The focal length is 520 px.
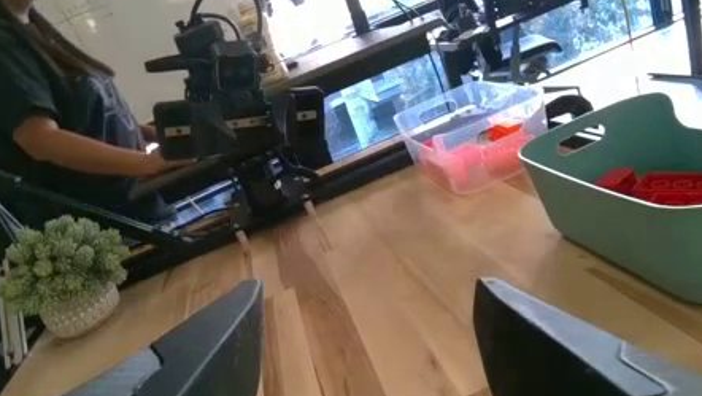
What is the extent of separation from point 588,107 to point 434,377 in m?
0.473

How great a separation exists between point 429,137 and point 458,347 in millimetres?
456

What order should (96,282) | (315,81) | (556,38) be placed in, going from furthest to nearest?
1. (556,38)
2. (315,81)
3. (96,282)

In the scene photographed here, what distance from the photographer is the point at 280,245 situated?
682 mm

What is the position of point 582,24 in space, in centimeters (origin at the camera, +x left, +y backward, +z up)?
(-156.2, -359.3, 117.1)

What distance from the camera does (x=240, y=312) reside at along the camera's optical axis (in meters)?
0.086

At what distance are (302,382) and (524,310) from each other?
34.3 cm

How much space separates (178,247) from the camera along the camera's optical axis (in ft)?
2.453

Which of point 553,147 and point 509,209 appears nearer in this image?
point 553,147

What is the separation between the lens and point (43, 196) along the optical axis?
2.269ft

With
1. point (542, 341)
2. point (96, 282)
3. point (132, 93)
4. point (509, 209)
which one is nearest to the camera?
point (542, 341)

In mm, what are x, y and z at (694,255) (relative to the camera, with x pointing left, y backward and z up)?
(-200, -308, -34)

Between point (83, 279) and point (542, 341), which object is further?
point (83, 279)

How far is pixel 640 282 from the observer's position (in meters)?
0.377

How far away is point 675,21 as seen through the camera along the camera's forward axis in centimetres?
362.9

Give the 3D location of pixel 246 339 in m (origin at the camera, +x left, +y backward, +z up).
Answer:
(0.018, -0.087, -0.024)

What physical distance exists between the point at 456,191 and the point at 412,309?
0.215 metres

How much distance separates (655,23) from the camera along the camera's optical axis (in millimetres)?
3647

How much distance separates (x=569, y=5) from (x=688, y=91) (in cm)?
110.3

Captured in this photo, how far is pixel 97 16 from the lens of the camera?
3.064 metres

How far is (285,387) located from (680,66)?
3721mm

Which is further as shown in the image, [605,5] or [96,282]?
[605,5]

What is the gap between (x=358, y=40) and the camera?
4.703ft
